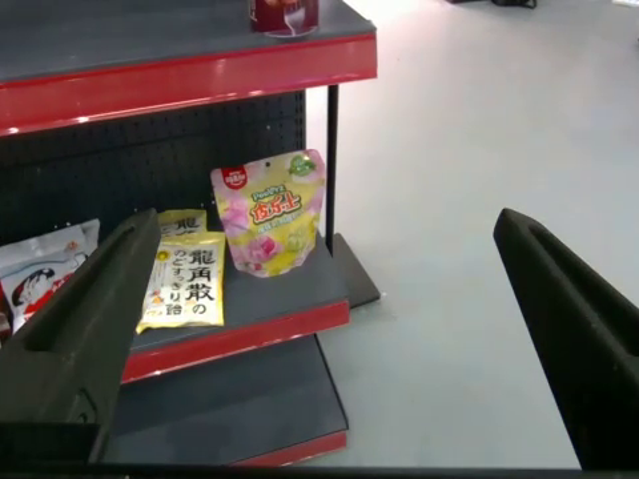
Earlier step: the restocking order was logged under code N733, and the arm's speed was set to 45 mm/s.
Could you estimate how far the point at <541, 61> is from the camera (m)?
roughly 2.723 m
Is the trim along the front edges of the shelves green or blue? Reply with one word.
Red
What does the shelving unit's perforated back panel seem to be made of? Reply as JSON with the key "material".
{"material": "metal"}
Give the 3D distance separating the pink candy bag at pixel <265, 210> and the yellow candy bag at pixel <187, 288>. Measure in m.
roughly 0.180 m
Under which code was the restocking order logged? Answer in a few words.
Code N733
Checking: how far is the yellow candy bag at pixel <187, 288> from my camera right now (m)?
roughly 0.698 m
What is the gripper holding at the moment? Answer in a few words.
Nothing, it is empty
